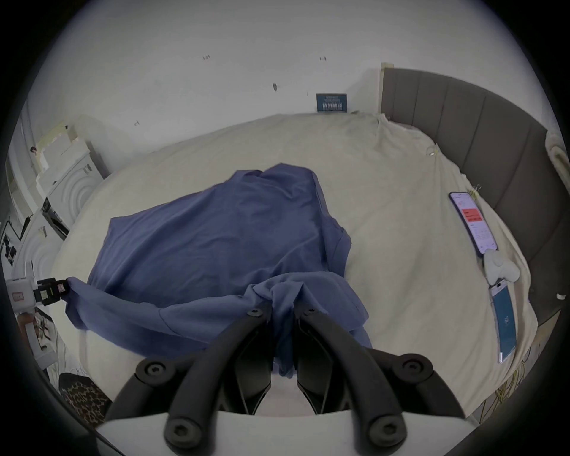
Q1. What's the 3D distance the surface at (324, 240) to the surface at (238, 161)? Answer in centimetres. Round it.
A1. Around 35 centimetres.

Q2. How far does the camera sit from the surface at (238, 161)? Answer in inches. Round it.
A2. I'd estimate 17 inches.

